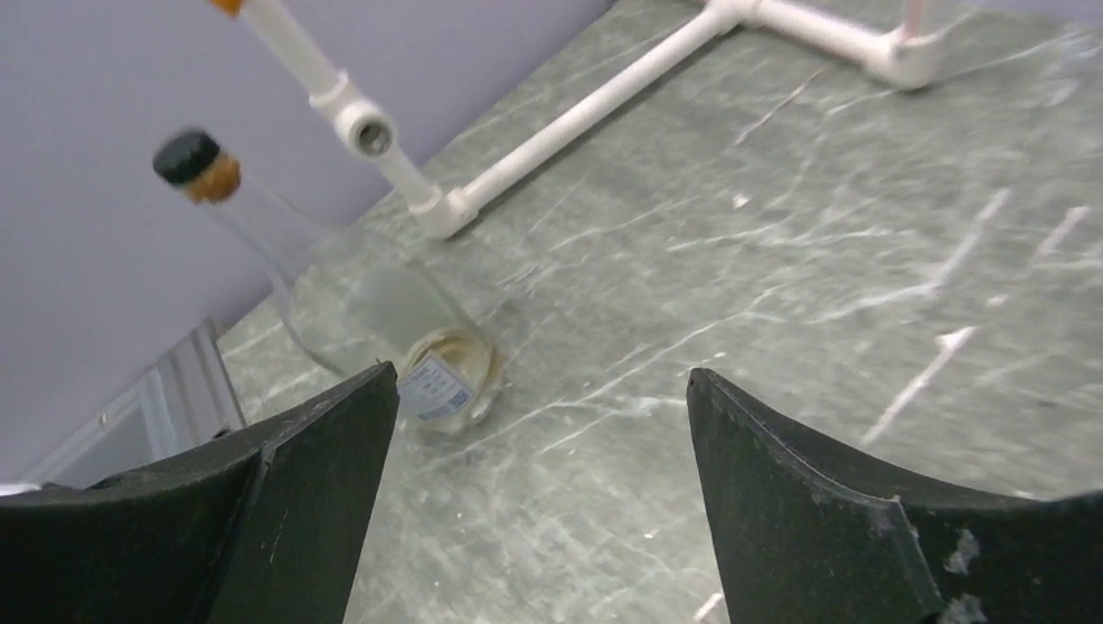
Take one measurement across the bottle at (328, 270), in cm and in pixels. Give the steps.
True size ≈ 7.0 cm
Opposite edges: (290, 334), (354, 229)
Apparent size = √((354 - 290)² + (334 - 229)²) = 123 px
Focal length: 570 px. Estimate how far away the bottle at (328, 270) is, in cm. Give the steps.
Distance = focal length · true size / apparent size = 570 · 7.0 / 123 = 32.4 cm
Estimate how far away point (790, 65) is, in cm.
50.7
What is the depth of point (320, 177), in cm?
58.6
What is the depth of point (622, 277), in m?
0.45
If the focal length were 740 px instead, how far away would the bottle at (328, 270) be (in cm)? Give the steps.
Distance = focal length · true size / apparent size = 740 · 7.0 / 123 = 42.1 cm
